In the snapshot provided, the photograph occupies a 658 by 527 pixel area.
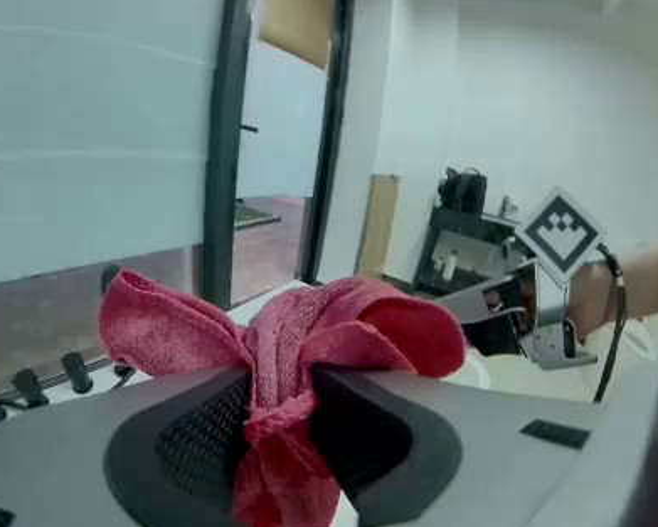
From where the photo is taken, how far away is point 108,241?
650 mm

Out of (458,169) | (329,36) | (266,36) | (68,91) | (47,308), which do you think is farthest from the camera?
(458,169)

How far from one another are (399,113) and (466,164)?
1.999 ft

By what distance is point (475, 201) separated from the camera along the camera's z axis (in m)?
1.662

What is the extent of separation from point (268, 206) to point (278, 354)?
1.323m

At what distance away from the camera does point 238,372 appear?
0.091 m

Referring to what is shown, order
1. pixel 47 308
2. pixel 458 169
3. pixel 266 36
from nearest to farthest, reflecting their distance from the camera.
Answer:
pixel 47 308, pixel 266 36, pixel 458 169

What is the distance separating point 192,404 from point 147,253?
3.193 ft

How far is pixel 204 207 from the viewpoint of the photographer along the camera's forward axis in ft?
3.151

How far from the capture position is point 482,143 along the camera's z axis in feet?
5.420

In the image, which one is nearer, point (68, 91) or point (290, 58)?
point (68, 91)

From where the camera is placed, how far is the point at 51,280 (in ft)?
1.684

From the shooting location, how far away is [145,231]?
2.508 ft

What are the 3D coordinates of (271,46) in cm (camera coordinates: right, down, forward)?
(-22.3, -101.7, 92.7)

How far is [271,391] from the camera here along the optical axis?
0.093 m

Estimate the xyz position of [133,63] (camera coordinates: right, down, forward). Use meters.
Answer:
(-0.585, -0.634, 0.502)

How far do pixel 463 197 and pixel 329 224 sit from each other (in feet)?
3.126

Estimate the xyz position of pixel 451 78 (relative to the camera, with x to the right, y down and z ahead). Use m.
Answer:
(0.966, -1.314, 1.569)

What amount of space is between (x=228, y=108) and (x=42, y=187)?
28.38 inches

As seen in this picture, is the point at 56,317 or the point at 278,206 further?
the point at 278,206

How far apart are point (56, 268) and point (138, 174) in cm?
42.1

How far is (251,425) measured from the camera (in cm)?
8.6

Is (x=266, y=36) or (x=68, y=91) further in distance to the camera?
(x=266, y=36)
